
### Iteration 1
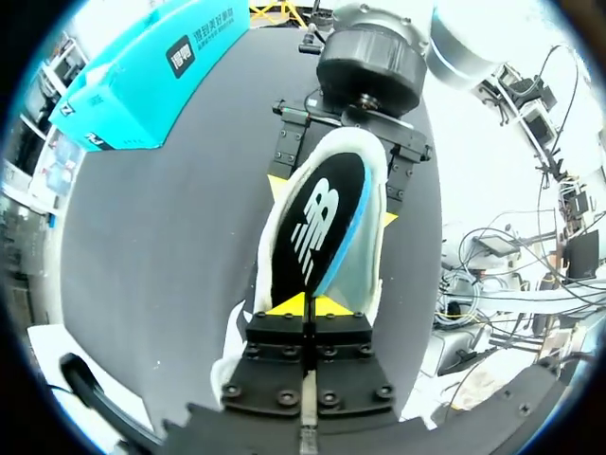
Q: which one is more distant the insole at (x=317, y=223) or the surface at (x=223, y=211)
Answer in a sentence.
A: The surface at (x=223, y=211) is more distant.
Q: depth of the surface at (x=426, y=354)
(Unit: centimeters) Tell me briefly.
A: About 67.5 centimeters.
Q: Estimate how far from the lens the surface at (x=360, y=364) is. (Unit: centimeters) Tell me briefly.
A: Looks like 6.1 centimeters.
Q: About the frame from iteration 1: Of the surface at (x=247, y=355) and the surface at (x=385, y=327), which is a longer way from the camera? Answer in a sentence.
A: The surface at (x=385, y=327) is the more distant one.
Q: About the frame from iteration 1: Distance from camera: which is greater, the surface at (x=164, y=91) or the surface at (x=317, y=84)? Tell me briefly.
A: Looks like the surface at (x=317, y=84).

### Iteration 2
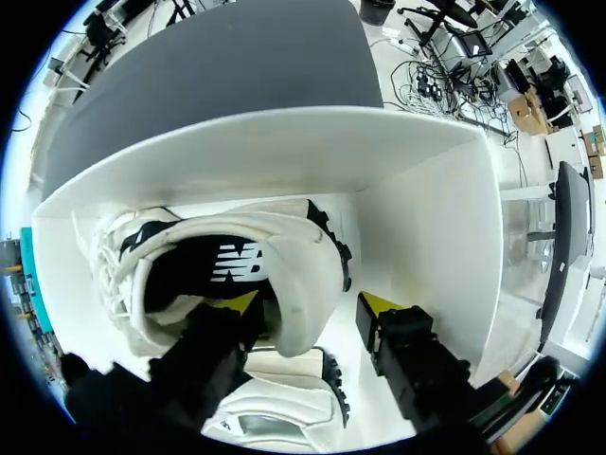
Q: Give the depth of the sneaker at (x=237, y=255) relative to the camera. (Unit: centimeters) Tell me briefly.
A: Roughly 13.8 centimeters.
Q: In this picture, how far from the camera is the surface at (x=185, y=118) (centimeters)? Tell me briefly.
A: About 17.7 centimeters from the camera.
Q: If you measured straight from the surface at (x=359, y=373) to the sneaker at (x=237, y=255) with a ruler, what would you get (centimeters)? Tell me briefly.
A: Best guess: 19.2 centimeters.
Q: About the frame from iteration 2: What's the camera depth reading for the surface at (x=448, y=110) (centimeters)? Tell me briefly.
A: 90.8 centimeters or so.
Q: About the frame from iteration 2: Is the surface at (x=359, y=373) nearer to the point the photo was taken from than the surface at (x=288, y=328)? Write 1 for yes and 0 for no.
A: 0
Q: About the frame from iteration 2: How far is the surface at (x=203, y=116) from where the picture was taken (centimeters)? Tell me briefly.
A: Roughly 17.8 centimeters from the viewpoint.
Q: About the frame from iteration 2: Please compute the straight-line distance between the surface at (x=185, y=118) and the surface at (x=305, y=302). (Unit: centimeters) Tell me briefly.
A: Just about 23.5 centimeters.
